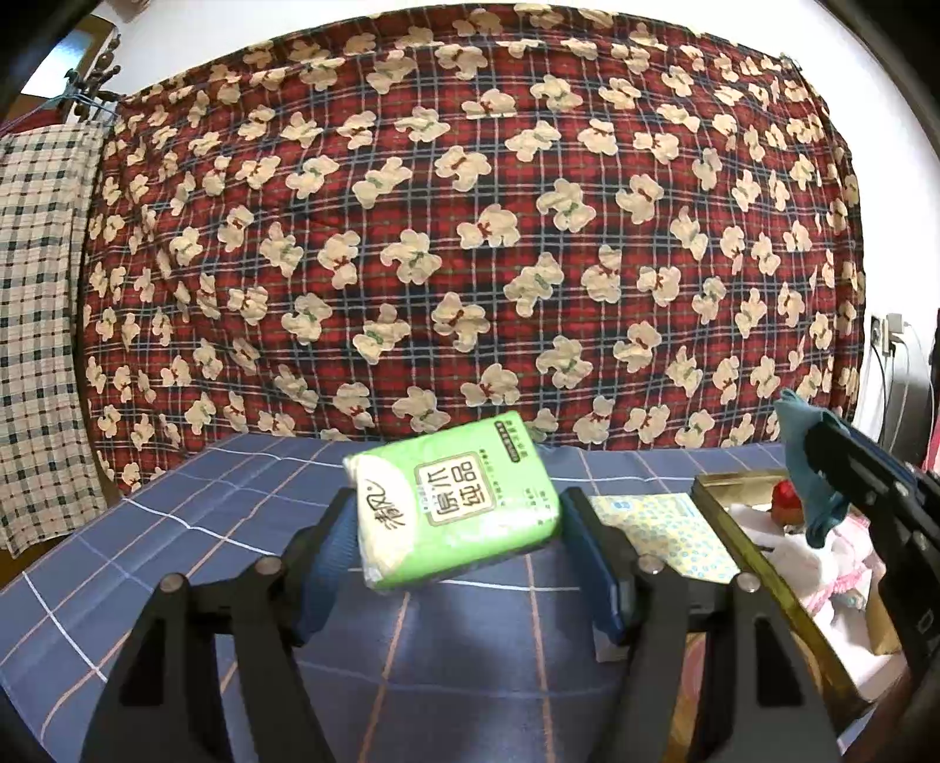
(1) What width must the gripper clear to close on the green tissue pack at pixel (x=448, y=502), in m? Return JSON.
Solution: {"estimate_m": 0.065}
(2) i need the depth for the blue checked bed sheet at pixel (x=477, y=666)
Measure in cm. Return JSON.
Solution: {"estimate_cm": 16.6}
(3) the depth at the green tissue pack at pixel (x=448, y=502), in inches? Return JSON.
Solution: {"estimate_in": 4.4}
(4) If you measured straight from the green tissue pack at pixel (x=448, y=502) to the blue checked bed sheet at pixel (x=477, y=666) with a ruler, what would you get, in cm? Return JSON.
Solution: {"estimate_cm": 13.4}
